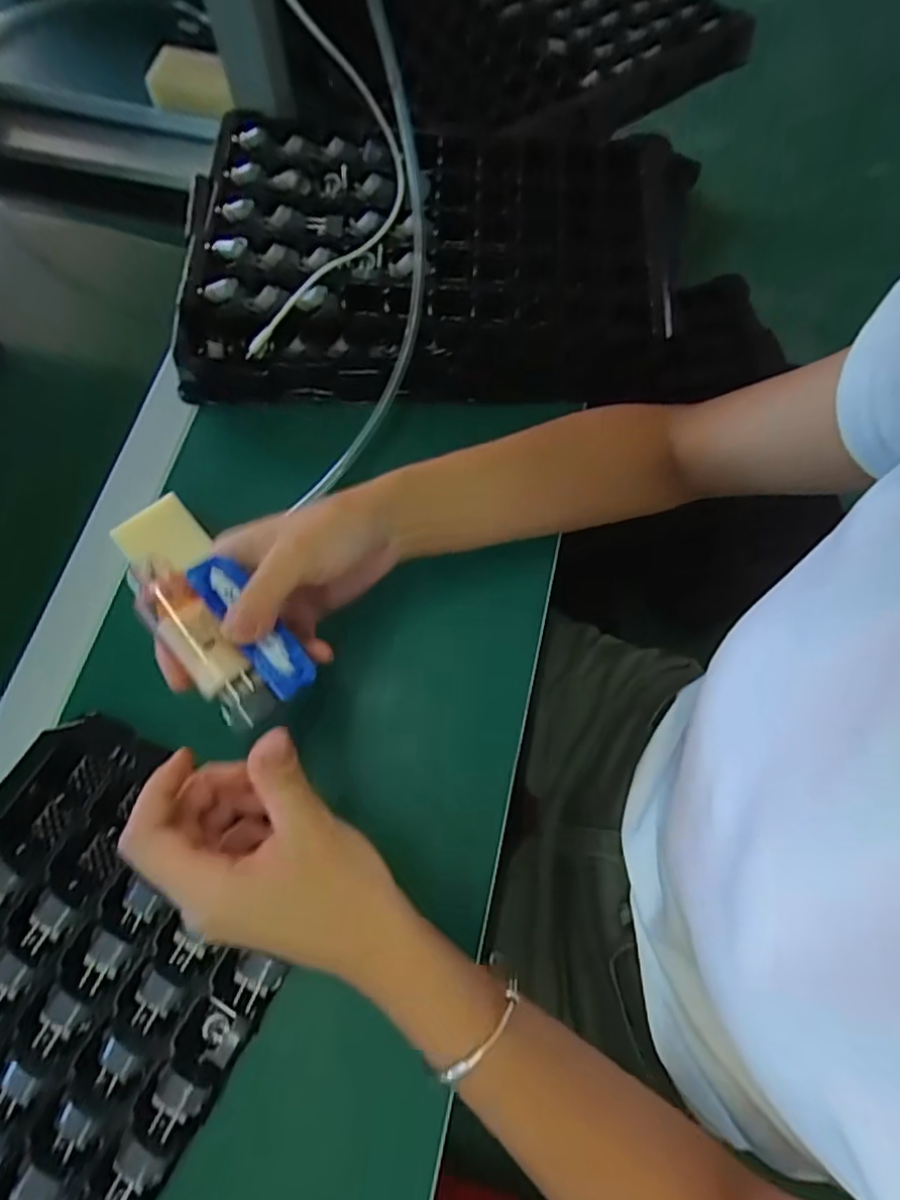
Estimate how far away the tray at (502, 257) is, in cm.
48.0
